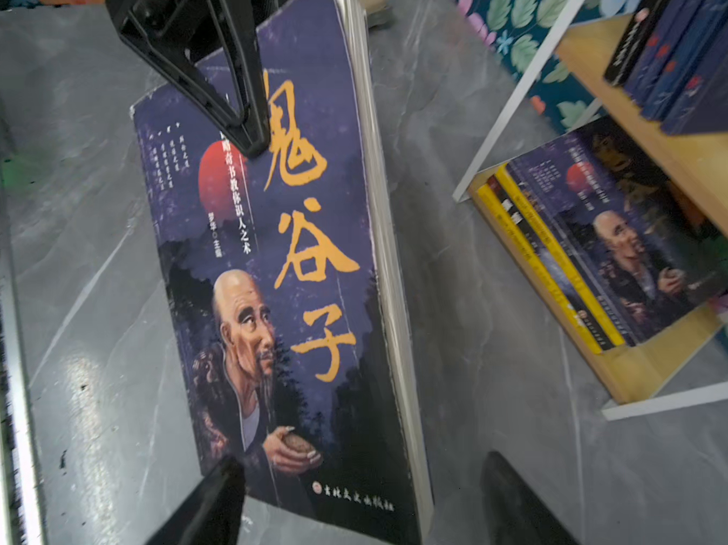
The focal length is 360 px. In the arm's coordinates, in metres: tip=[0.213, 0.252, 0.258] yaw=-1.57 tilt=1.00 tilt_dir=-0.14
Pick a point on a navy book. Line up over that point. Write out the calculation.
Navy book: pixel (264, 237)
Going straight down, the gripper lands at: (313, 476)
Gap right in the image ≈ -0.033 m
Gap up in the image ≈ 0.091 m
Image right, in the arm's axes = (cos(yaw), sin(yaw)) = (cos(-1.57), sin(-1.57)) = (0.001, -1.000)
Image up, in the arm's axes = (-sin(yaw), cos(yaw)) = (1.000, 0.001)
Move = gap right * image right + gap up * image up = -0.033 * (0.001, -1.000) + 0.091 * (1.000, 0.001) = (0.091, 0.033) m
Target = tip + move = (0.213, 0.252) + (0.091, 0.033) = (0.304, 0.285) m
Distance to move = sqrt(0.091^2 + 0.033^2) = 0.097 m
Already lined up (within 0.02 m)? 0.097 >= 0.02, so no
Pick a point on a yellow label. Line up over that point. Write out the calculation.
Yellow label: pixel (487, 194)
Going straight down, the gripper lands at: (313, 476)
Gap right in the image ≈ 0.203 m
Gap up in the image ≈ 0.273 m
Image right, in the arm's axes = (cos(yaw), sin(yaw)) = (cos(-1.57), sin(-1.57)) = (0.001, -1.000)
Image up, in the arm's axes = (-sin(yaw), cos(yaw)) = (1.000, 0.001)
Move = gap right * image right + gap up * image up = 0.203 * (0.001, -1.000) + 0.273 * (1.000, 0.001) = (0.273, -0.203) m
Target = tip + move = (0.213, 0.252) + (0.273, -0.203) = (0.486, 0.049) m
Distance to move = sqrt(0.273^2 + (-0.203)^2) = 0.340 m
Already lined up (within 0.02 m)? 0.340 >= 0.02, so no
